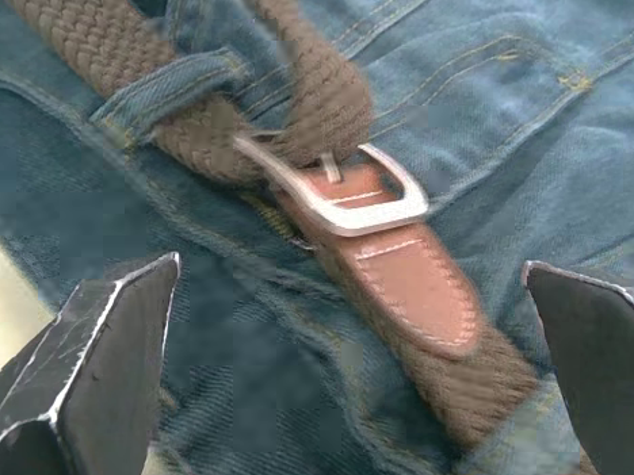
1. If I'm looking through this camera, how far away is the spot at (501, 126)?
approx. 18.4 cm
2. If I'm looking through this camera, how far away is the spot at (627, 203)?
approx. 18.1 cm
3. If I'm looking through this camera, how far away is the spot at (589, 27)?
approx. 24.1 cm
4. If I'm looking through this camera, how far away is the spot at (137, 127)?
approx. 13.8 cm
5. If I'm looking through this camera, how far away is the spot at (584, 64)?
approx. 22.1 cm
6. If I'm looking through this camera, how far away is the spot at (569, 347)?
approx. 8.6 cm
